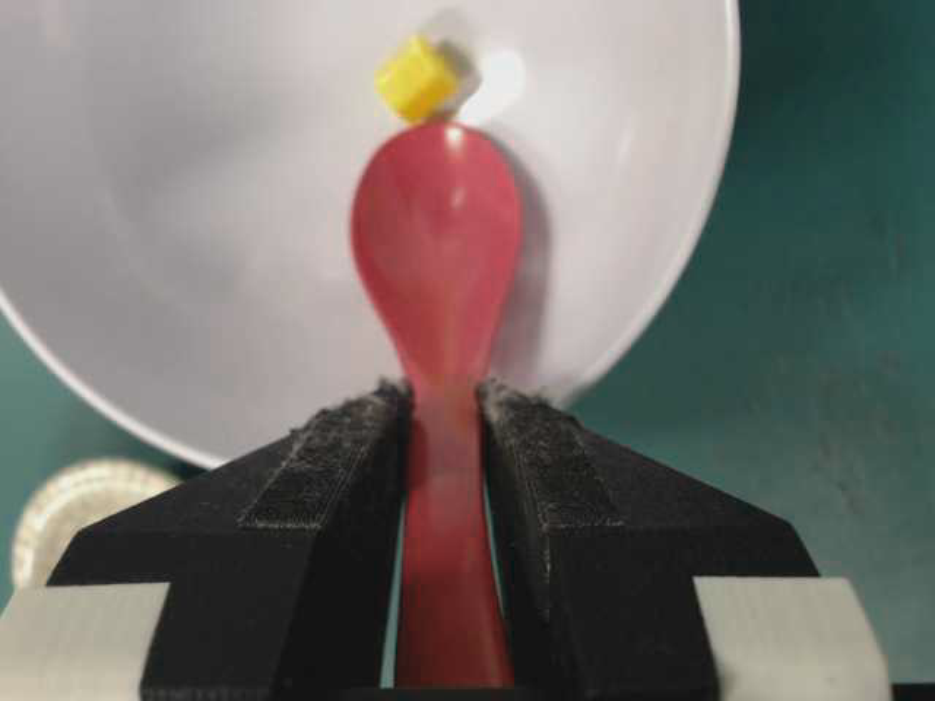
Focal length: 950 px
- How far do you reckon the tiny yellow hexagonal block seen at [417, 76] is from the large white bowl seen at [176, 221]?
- 0.064 m.
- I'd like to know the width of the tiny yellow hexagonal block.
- 0.015 m.
